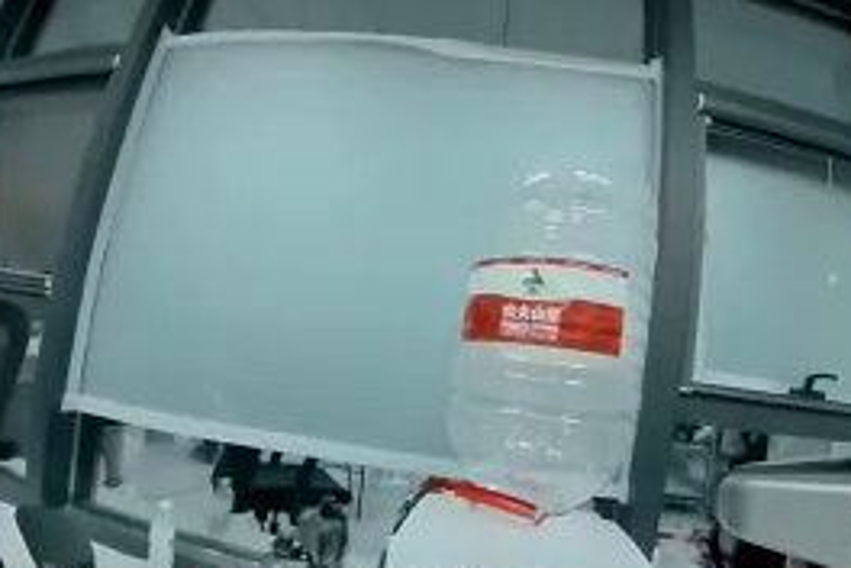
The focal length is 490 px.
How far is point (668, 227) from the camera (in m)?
1.139
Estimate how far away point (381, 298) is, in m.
1.239
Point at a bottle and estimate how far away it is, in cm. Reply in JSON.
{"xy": [543, 411], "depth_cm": 51.9}
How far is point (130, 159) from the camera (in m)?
1.313
